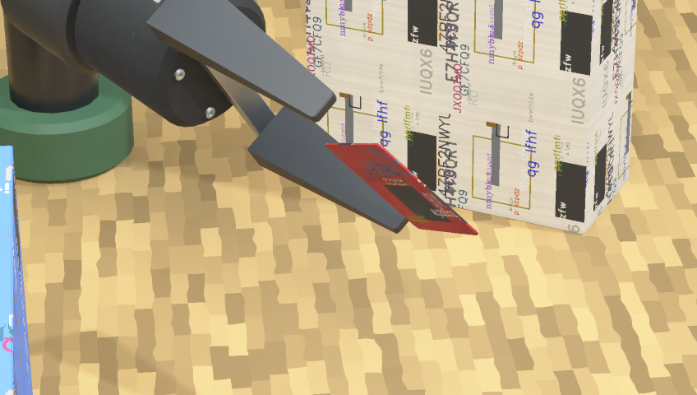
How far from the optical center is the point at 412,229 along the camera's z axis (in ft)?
4.21

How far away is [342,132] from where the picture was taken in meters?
1.31

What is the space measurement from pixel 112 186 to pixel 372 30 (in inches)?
6.51

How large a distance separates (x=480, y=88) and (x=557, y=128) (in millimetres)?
44

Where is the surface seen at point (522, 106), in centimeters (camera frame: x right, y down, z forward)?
(8.7, -4.5, 125.7)

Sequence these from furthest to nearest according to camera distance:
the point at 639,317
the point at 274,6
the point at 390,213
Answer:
the point at 274,6, the point at 639,317, the point at 390,213

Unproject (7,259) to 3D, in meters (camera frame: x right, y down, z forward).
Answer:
(-0.115, 0.021, 0.853)

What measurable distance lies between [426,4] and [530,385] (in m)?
0.21

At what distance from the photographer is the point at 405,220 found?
106.6 cm

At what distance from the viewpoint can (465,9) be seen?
4.090ft

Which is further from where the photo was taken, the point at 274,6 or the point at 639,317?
the point at 274,6

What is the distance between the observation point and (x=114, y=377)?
1.16 m

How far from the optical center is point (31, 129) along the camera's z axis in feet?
4.31

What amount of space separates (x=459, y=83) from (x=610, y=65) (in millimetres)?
76

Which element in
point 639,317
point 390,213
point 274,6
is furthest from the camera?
point 274,6

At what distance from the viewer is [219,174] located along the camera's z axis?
4.389ft

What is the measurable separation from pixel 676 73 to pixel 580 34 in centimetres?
23.0

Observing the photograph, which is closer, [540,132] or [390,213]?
[390,213]

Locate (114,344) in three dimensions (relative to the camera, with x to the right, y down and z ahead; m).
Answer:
(-0.110, 0.069, 1.186)

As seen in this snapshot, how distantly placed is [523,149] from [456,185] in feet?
0.15

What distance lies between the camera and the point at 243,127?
4.549ft

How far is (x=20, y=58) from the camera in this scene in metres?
1.31

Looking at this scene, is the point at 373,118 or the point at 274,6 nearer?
the point at 373,118
